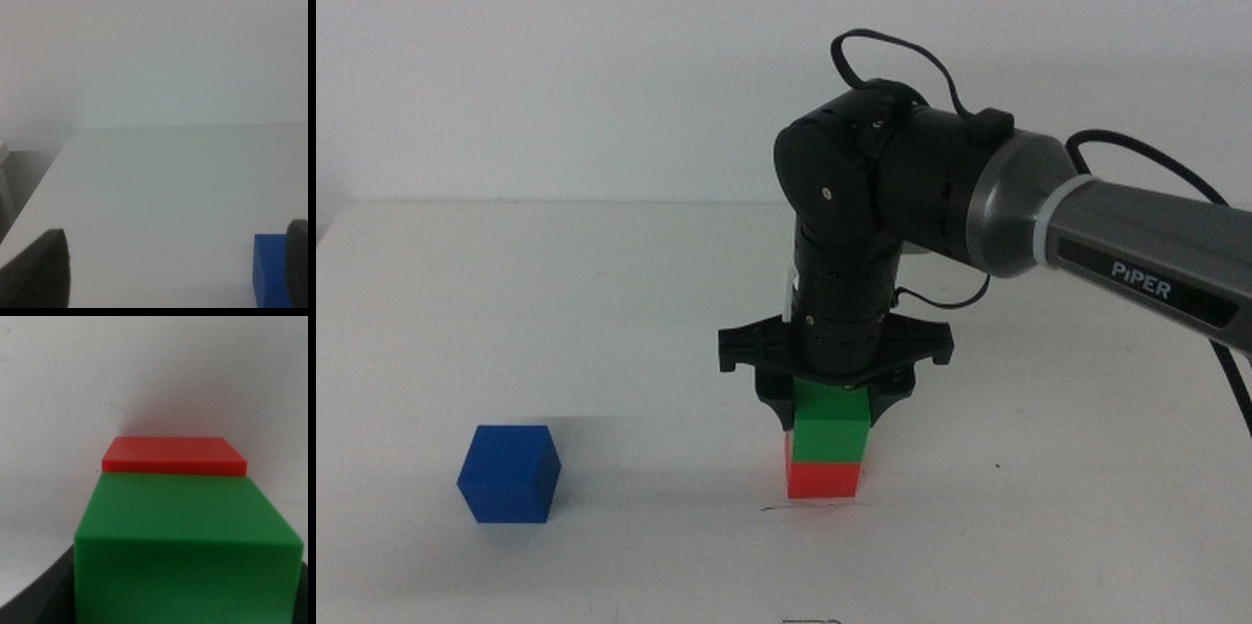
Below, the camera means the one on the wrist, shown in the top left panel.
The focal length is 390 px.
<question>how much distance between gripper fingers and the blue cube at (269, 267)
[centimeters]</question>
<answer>Approx. 17.4 centimeters</answer>
